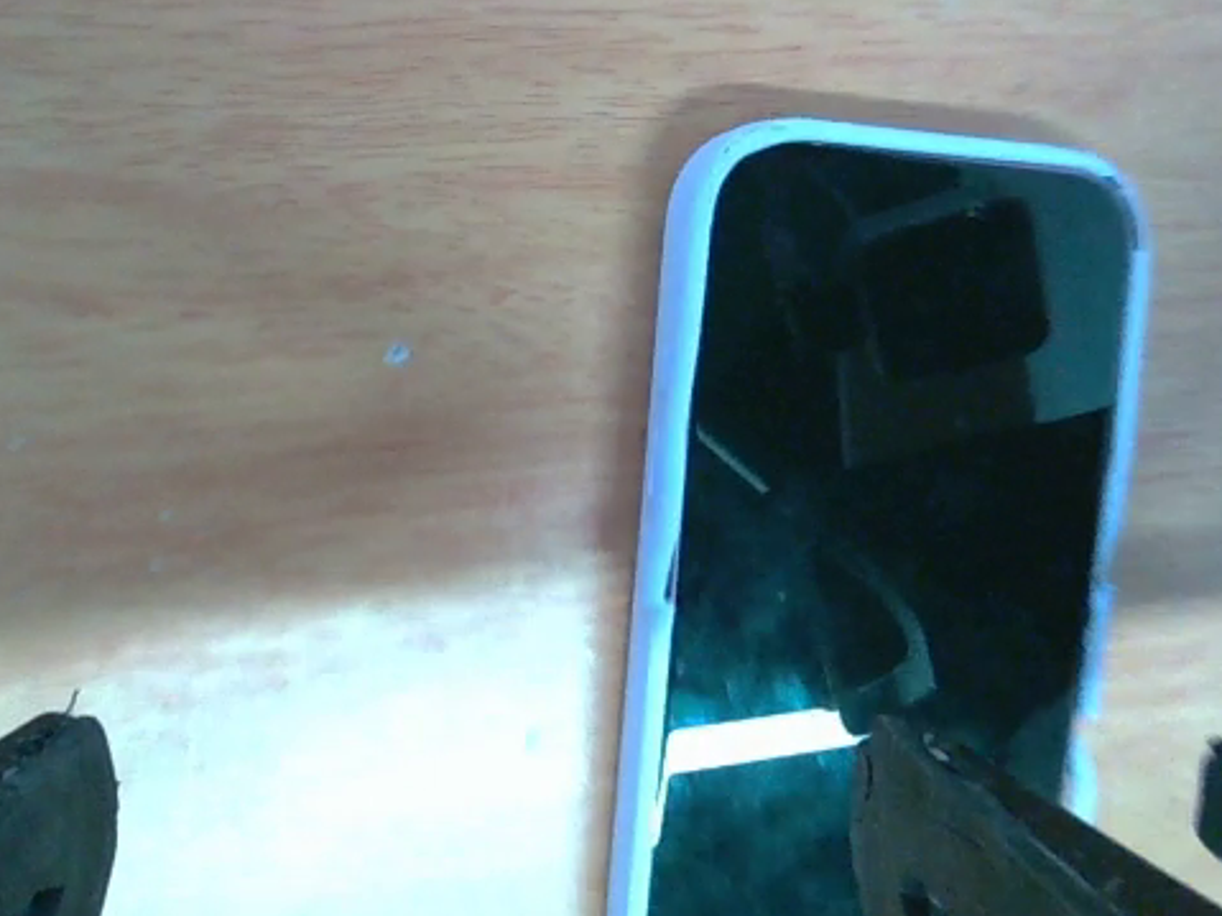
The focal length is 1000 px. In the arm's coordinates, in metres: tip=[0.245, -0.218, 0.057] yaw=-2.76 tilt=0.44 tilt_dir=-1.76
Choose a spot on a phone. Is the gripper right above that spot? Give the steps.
Phone: pixel (901, 320)
Where the gripper would land: (398, 624)
Offset right in the image ≈ 0.072 m
Offset up in the image ≈ 0.044 m
Image right, in the arm's axes = (cos(yaw), sin(yaw)) = (cos(-2.76), sin(-2.76)) = (-0.928, -0.372)
Image up, in the arm's axes = (-sin(yaw), cos(yaw)) = (0.372, -0.928)
Move = offset right · image right + offset up · image up = 0.072 · (-0.928, -0.372) + 0.044 · (0.372, -0.928) = (-0.050, -0.068) m
New position = tip + move = (0.245, -0.218) + (-0.050, -0.068) = (0.195, -0.286) m
Length of the move = √((-0.050)² + (-0.068)²) = 0.084 m
Lined up (within 0.02 m)? 0.084 ≥ 0.02, so no
